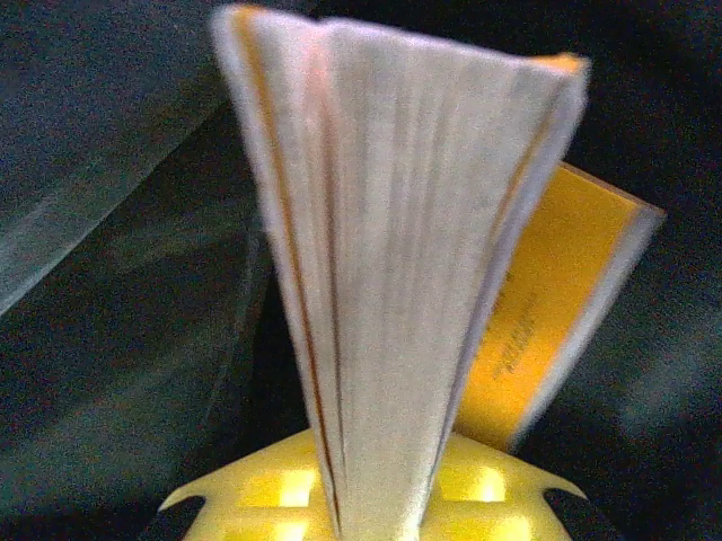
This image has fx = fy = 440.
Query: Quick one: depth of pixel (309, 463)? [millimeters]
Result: Looks like 73 mm.
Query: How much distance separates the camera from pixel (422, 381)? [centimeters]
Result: It's roughly 5.5 cm from the lens.
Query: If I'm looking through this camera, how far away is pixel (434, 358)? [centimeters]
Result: Around 5.4 cm.
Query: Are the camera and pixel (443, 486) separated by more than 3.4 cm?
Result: Yes
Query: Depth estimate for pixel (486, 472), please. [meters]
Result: It's roughly 0.071 m from the lens.
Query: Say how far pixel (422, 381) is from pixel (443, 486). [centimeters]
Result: Best guess: 2.7 cm.
